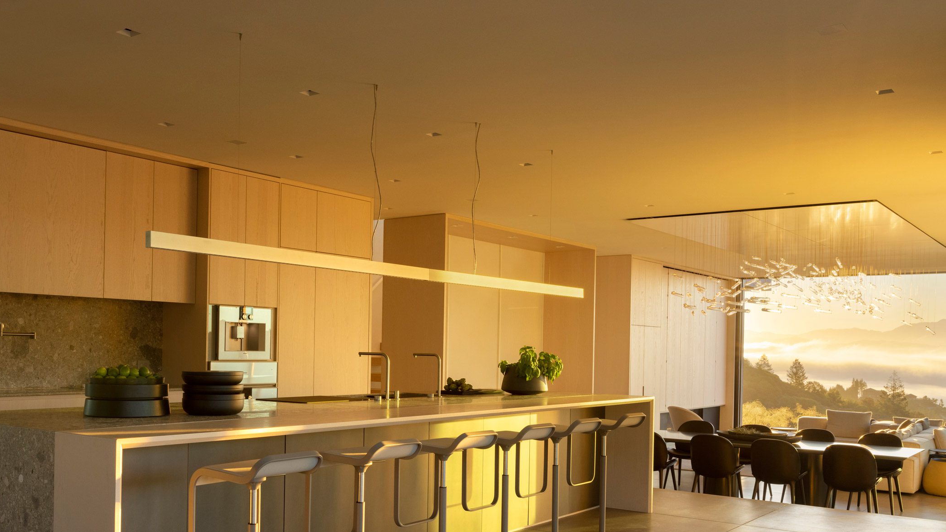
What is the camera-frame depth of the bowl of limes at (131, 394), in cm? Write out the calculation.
Edges: (84, 391), (168, 391)
Real span across the view: about 36.5 cm
Apparent span = 168 - 84 = 84 px
Focal length: about 810 px
Distance from the camera = focal length * real span / apparent span = 810 * 36.5 / 84 = 352.0 cm
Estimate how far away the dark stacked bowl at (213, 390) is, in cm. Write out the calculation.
Edges: (183, 395), (244, 395)
Real span across the view: about 28.7 cm
Apparent span = 244 - 183 = 61 px
Distance from the camera = focal length * real span / apparent span = 810 * 28.7 / 61 = 381.1 cm
